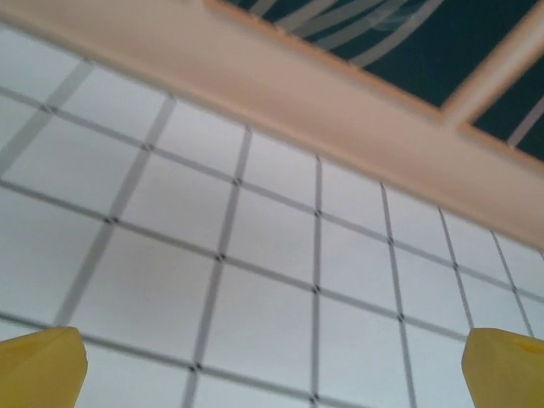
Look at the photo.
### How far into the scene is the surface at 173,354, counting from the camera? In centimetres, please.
It's 28.3 centimetres away.

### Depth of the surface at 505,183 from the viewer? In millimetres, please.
Depth: 560 millimetres.

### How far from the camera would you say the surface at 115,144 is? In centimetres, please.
I'd estimate 38.2 centimetres.

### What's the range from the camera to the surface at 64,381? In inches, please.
Roughly 3.4 inches from the viewpoint.

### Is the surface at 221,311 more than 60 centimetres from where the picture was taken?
no

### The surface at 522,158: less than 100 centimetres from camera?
yes

